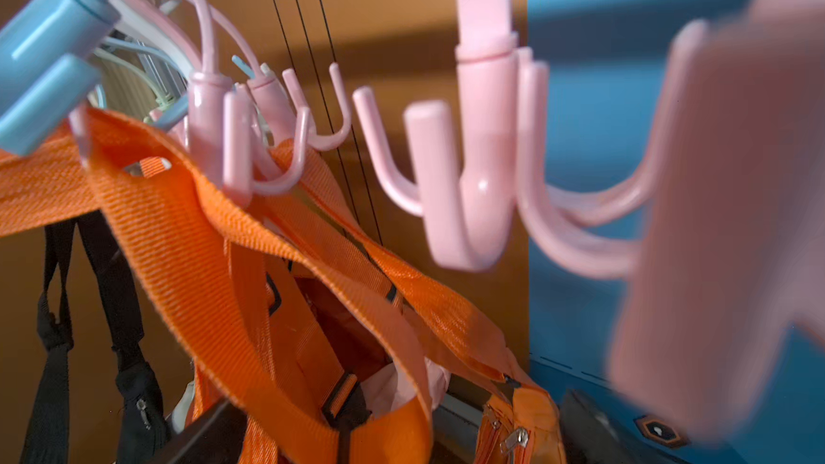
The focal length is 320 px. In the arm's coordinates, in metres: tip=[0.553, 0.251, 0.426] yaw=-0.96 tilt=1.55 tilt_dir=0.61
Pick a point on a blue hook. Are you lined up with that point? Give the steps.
Blue hook: at (31, 69)
Spot straight below the gripper: (416, 448)
Offset right in the image ≈ -0.077 m
Offset up in the image ≈ 0.026 m
Image right, in the arm's axes = (cos(yaw), sin(yaw)) = (cos(-0.96), sin(-0.96)) = (0.574, -0.819)
Image up, in the arm's axes = (-sin(yaw), cos(yaw)) = (0.819, 0.574)
Move = offset right × image right + offset up × image up = -0.077 × (0.574, -0.819) + 0.026 × (0.819, 0.574) = (-0.023, 0.078) m
Target = tip + move = (0.553, 0.251) + (-0.023, 0.078) = (0.530, 0.329) m
Length of the move = √((-0.023)² + 0.078²) = 0.081 m
Lined up (within 0.02 m)? 0.081 ≥ 0.02, so no
